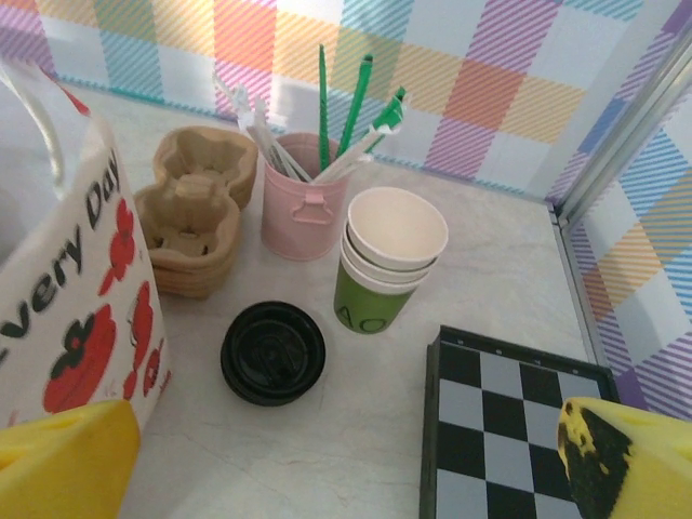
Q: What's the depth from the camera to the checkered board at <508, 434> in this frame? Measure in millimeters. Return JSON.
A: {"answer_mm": 363}
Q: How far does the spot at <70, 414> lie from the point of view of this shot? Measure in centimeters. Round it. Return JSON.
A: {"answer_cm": 8}
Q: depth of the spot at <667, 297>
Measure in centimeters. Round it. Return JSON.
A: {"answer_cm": 49}
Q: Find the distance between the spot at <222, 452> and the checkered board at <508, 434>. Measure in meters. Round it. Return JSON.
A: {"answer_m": 0.24}
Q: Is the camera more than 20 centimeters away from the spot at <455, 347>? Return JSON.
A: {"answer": true}
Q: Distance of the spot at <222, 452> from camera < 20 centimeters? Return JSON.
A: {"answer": false}
